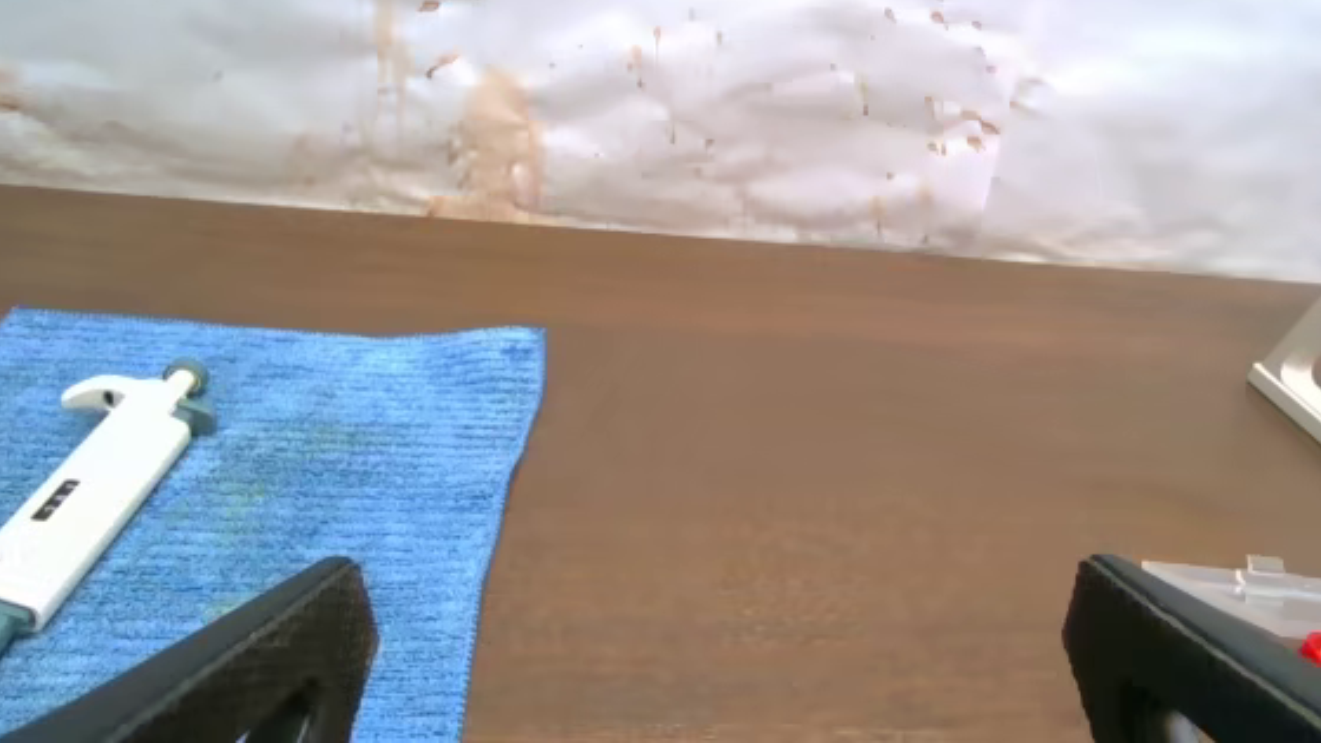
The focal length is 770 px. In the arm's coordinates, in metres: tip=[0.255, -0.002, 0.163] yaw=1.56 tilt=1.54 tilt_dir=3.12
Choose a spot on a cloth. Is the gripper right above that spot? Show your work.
Cloth: pixel (366, 461)
Where the gripper would land: below the picture
Offset right in the picture ≈ -0.148 m
Offset up in the picture ≈ 0.196 m
Picture right, in the arm's axes = (cos(yaw), sin(yaw)) = (cos(1.56), sin(1.56)) = (0.011, 1.000)
Picture up, in the arm's axes = (-sin(yaw), cos(yaw)) = (-1.000, 0.011)
Move = offset right × picture right + offset up × picture up = -0.148 × (0.011, 1.000) + 0.196 × (-1.000, 0.011) = (-0.198, -0.146) m
New position = tip + move = (0.255, -0.002) + (-0.198, -0.146) = (0.057, -0.148) m
Length of the move = √((-0.198)² + (-0.146)²) = 0.246 m
Lined up (within 0.02 m)? 0.246 ≥ 0.02, so no
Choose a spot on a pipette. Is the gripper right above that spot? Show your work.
Pipette: pixel (69, 513)
Where the gripper would land: below the picture
Offset right in the picture ≈ -0.232 m
Offset up in the picture ≈ 0.134 m
Picture right, in the arm's axes = (cos(yaw), sin(yaw)) = (cos(1.56), sin(1.56)) = (0.011, 1.000)
Picture up, in the arm's axes = (-sin(yaw), cos(yaw)) = (-1.000, 0.011)
Move = offset right × picture right + offset up × picture up = -0.232 × (0.011, 1.000) + 0.134 × (-1.000, 0.011) = (-0.137, -0.231) m
New position = tip + move = (0.255, -0.002) + (-0.137, -0.231) = (0.118, -0.233) m
Length of the move = √((-0.137)² + (-0.231)²) = 0.269 m
Lined up (within 0.02 m)? 0.269 ≥ 0.02, so no
